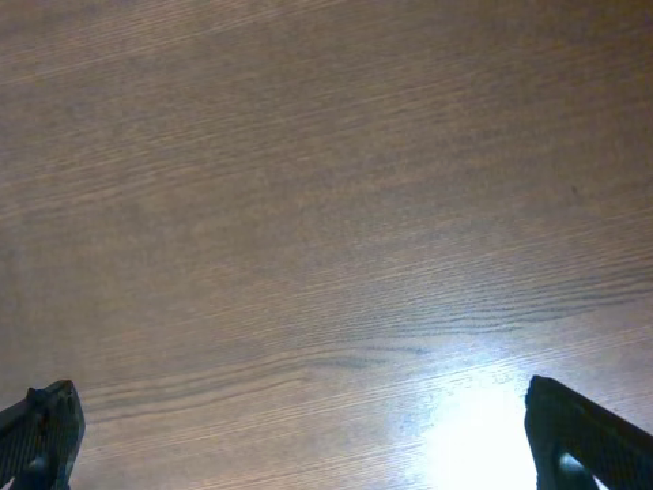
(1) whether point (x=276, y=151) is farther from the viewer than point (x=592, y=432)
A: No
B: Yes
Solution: B
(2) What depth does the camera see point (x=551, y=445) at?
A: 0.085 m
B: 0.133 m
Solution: A
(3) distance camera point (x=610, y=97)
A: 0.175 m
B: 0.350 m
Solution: B
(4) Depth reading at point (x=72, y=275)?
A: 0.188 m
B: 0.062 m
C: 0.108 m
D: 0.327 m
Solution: D
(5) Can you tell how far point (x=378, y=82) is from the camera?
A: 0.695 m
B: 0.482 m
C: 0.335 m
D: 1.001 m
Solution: C
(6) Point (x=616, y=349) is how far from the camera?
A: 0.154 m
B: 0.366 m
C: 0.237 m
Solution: B
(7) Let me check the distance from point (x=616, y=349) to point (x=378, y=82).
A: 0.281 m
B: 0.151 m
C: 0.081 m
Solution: A
